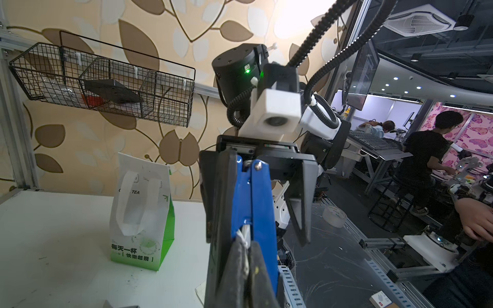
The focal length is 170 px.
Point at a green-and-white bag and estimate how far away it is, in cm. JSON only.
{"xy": [142, 212], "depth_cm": 39.4}
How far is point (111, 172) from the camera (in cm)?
65.5
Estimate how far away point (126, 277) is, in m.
0.41
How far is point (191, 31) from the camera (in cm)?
54.1
